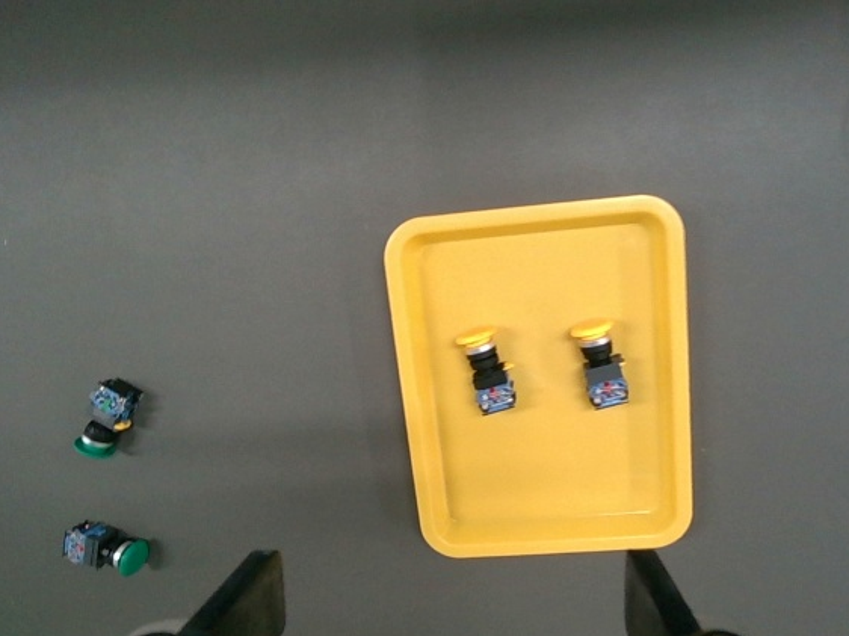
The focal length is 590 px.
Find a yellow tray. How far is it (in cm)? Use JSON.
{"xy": [553, 475], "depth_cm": 58.8}
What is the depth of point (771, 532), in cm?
58.3
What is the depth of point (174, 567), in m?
0.66
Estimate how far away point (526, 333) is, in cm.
56.0
